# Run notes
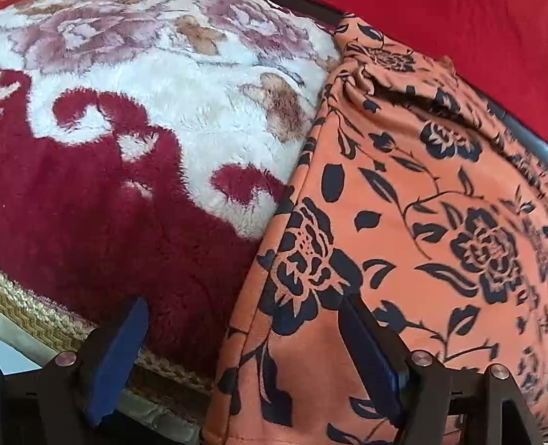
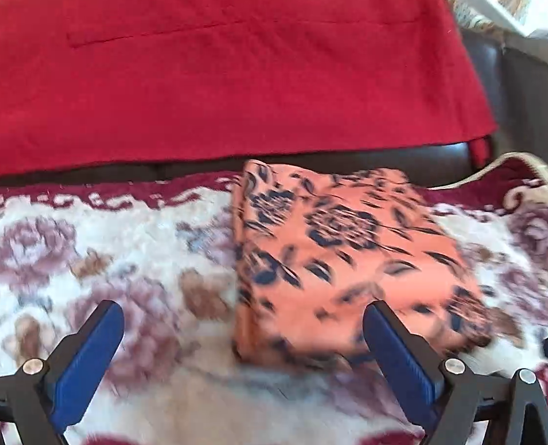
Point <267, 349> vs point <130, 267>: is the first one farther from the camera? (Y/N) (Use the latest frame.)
N
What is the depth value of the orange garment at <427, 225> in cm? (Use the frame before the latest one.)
Relative to the camera, the orange garment at <427, 225> sits at a depth of 17.9 cm.
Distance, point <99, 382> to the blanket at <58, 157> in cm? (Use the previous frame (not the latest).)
Measured in 3D, the distance from point <99, 382> to the blanket at <58, 157> is 11.1 cm.
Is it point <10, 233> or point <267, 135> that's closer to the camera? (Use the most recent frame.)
In the comparison between point <10, 233> and point <267, 135>, the closer to the camera is point <10, 233>.
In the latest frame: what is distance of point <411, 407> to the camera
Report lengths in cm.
Looking through the camera, point <411, 407> is about 6.9 cm away.
